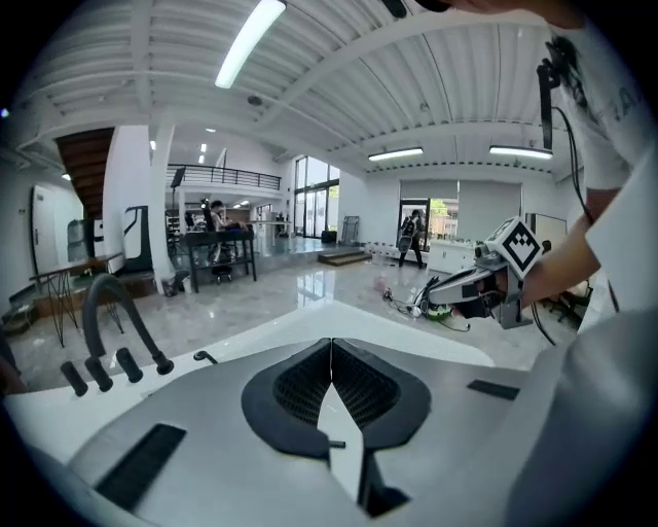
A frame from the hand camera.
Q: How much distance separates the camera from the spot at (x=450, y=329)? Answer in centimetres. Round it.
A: Approximately 138 cm.
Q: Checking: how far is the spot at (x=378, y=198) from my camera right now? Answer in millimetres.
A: Approximately 4995 mm.
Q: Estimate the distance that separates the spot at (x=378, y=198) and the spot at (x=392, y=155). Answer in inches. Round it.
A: Approximately 88 in.
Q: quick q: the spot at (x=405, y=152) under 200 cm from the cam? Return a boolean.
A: False
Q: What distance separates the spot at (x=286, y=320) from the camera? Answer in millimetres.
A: Approximately 575 mm.
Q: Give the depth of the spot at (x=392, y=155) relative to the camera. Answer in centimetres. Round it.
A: Approximately 280 cm.
